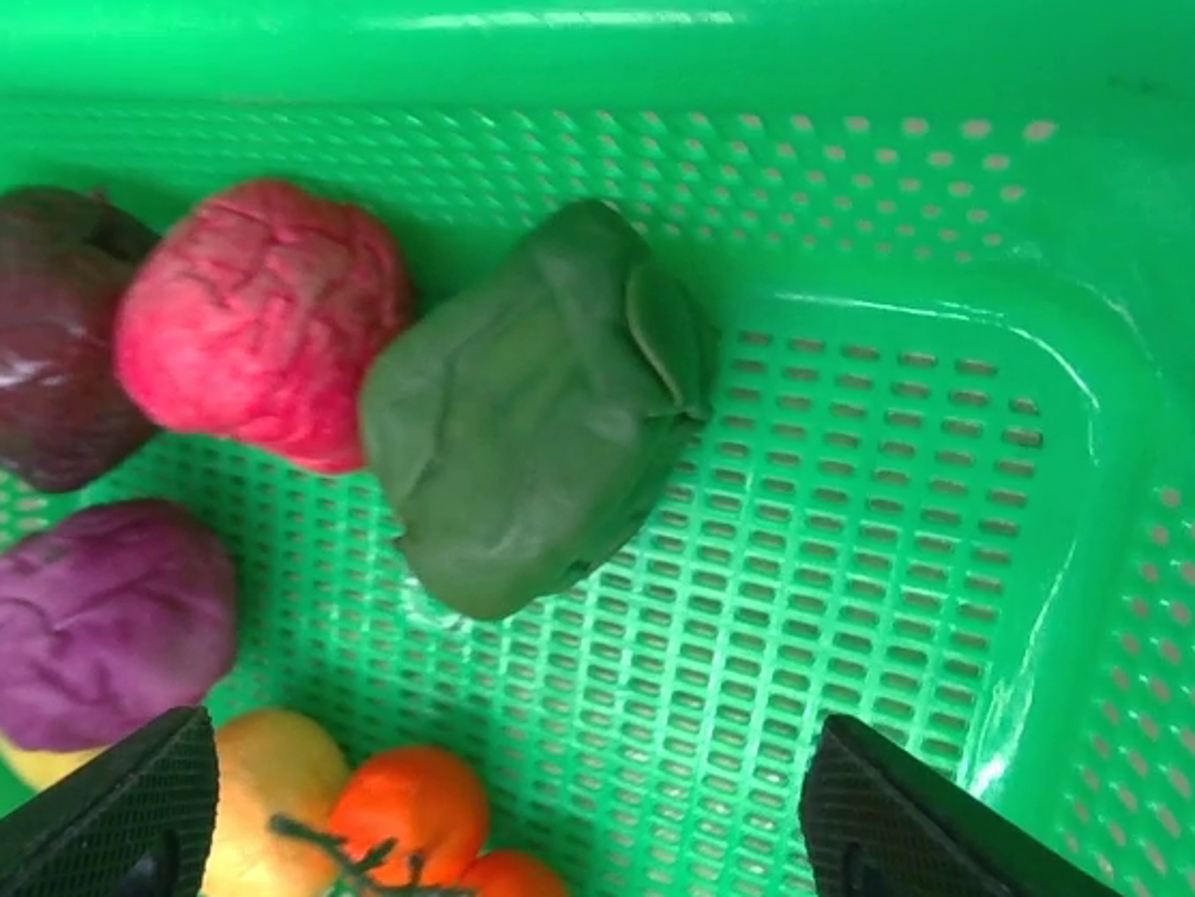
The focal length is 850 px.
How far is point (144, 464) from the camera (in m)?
0.29
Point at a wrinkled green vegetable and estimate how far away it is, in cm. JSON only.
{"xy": [533, 413], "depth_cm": 16.6}
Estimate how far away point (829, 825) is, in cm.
9.0
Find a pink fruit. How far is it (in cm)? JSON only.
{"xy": [260, 314], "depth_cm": 18.0}
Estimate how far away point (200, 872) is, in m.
0.09
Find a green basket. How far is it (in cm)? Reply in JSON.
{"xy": [919, 174], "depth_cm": 12.7}
